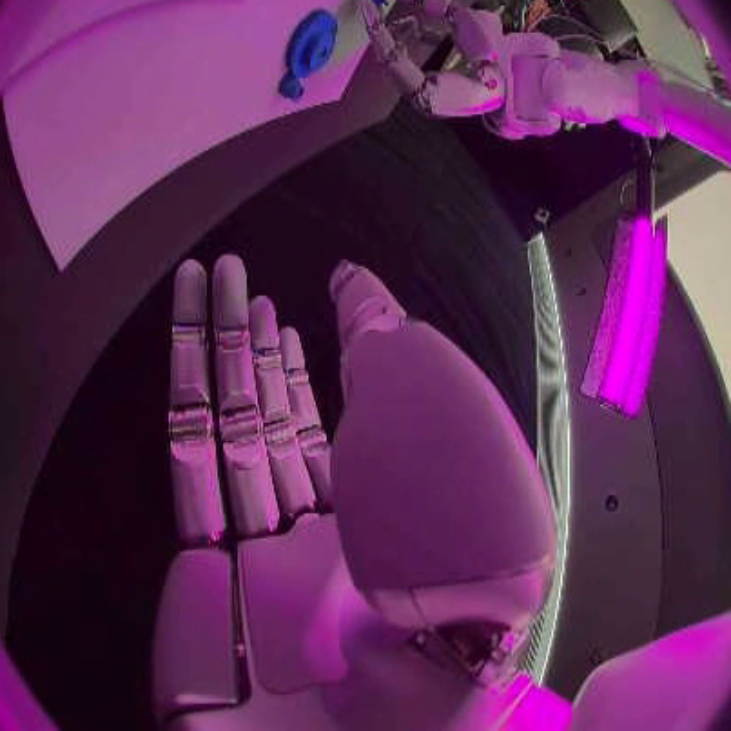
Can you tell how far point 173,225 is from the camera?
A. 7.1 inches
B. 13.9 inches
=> A
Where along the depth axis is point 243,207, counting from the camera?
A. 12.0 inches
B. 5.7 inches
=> A
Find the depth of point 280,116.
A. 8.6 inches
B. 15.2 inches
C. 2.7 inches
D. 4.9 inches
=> A
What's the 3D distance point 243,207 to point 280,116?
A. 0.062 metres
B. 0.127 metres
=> B
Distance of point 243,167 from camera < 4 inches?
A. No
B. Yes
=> A
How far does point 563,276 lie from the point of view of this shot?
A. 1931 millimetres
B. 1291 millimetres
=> A
